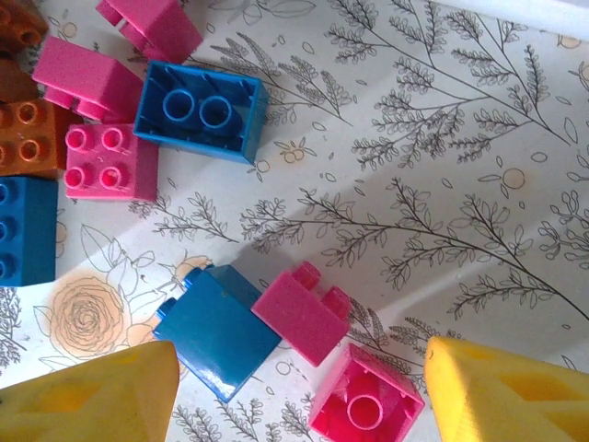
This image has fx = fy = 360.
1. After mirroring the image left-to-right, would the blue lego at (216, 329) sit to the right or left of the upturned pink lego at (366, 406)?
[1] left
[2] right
2
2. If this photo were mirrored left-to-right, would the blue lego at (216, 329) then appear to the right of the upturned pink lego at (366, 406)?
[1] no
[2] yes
2
